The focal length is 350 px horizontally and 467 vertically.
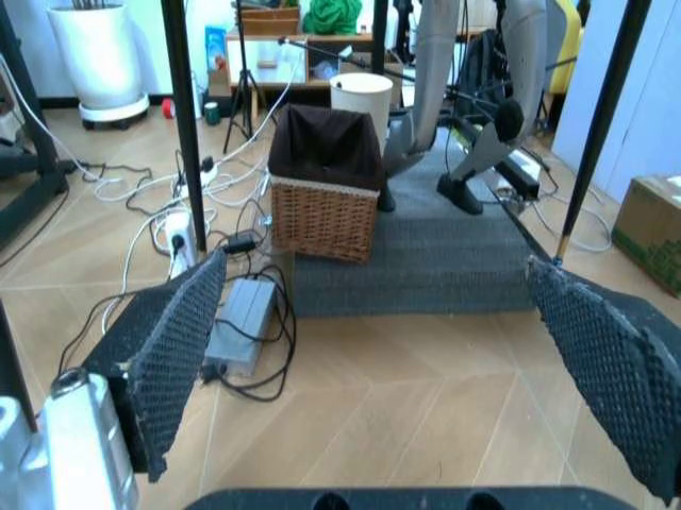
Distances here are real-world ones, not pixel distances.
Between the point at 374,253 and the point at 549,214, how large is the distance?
0.929 meters

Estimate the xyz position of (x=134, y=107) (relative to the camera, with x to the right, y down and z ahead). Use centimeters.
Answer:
(-127.7, -68.5, 215.2)

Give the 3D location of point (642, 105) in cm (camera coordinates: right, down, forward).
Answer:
(130.8, -47.4, 147.2)

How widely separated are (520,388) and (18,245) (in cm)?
177.6

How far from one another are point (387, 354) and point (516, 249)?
1.698 ft

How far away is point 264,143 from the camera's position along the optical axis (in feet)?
6.581

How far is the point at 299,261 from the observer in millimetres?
1043

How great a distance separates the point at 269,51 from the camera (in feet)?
6.963

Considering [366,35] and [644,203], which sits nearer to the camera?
[644,203]

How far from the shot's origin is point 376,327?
1.038 m

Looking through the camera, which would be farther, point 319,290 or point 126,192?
point 126,192

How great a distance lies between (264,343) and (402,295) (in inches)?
16.70

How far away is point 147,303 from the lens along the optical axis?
9.0cm

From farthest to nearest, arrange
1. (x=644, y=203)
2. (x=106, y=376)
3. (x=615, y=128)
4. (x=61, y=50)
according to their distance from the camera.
(x=61, y=50) → (x=615, y=128) → (x=644, y=203) → (x=106, y=376)

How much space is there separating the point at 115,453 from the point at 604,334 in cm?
11.6

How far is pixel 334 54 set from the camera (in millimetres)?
2007

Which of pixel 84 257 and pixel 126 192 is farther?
pixel 126 192

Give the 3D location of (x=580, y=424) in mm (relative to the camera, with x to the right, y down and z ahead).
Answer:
(592, 315, 832)

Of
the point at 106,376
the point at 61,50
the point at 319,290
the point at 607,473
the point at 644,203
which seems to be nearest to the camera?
the point at 106,376

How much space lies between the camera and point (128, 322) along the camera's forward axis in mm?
85

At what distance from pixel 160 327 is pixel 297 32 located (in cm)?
230.7

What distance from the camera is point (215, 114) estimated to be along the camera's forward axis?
220.9 cm

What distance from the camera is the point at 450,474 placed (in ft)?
2.462
